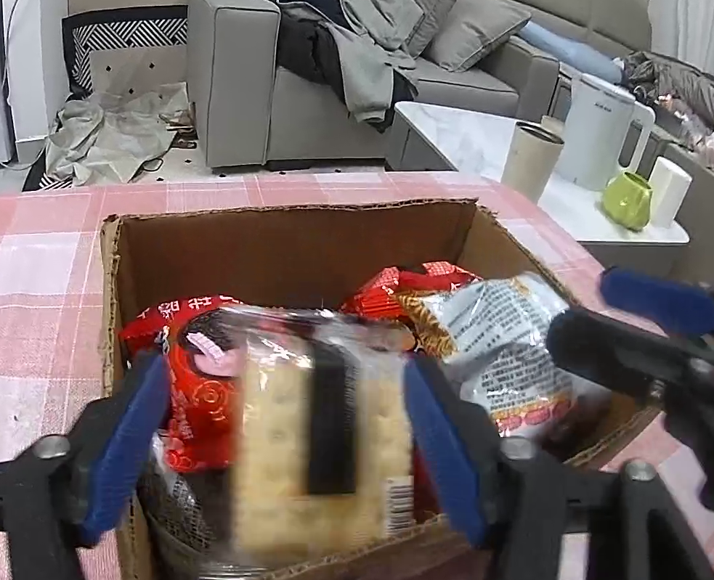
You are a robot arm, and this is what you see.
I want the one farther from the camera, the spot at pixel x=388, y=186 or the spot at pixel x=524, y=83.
The spot at pixel x=524, y=83 is further away.
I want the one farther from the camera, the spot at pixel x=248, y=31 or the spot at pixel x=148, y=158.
The spot at pixel x=148, y=158 is further away.
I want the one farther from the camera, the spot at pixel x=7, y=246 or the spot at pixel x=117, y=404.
The spot at pixel x=7, y=246 is further away.
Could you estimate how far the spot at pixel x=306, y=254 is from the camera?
Roughly 26.7 cm.
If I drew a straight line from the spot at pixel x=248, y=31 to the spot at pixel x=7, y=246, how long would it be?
Roughly 126.5 cm in a straight line.
